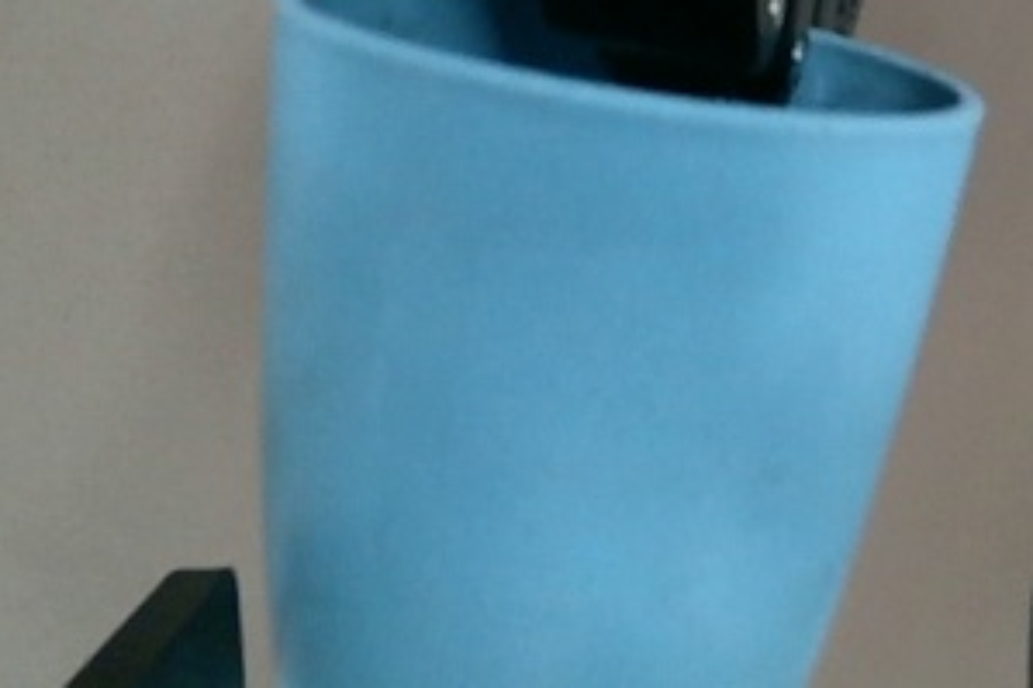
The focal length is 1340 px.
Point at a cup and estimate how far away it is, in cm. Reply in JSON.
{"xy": [595, 326], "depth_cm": 15.2}
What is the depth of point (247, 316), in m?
0.485
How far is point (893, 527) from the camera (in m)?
0.554
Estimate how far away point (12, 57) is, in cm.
46.2
